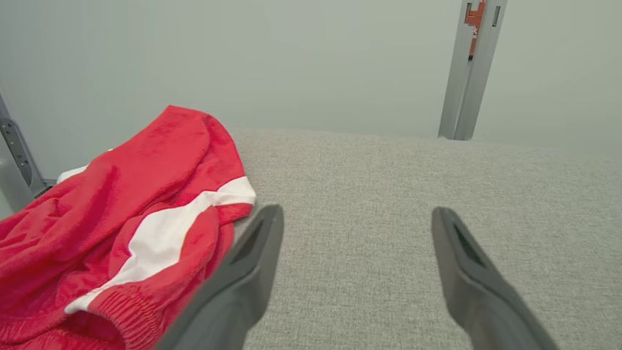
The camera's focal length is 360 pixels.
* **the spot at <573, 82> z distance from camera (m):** 0.67
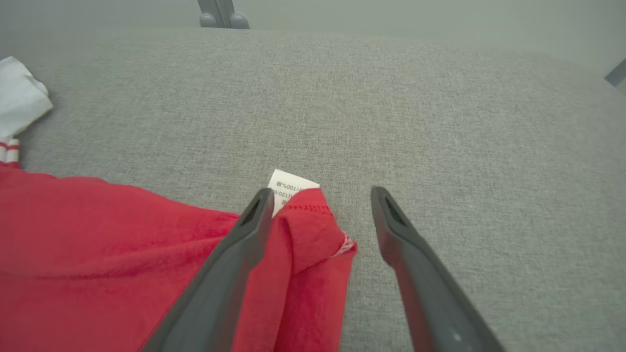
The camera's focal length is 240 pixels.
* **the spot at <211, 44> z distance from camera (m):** 0.24
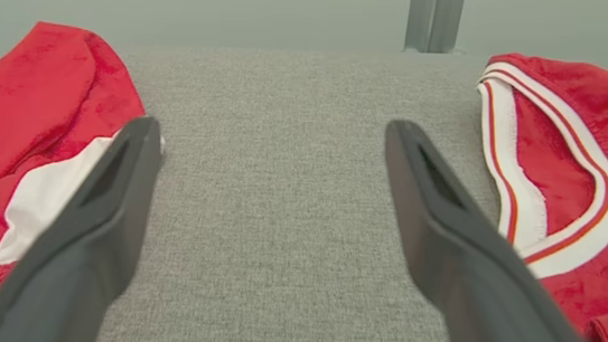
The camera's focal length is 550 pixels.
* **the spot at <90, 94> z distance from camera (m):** 0.35
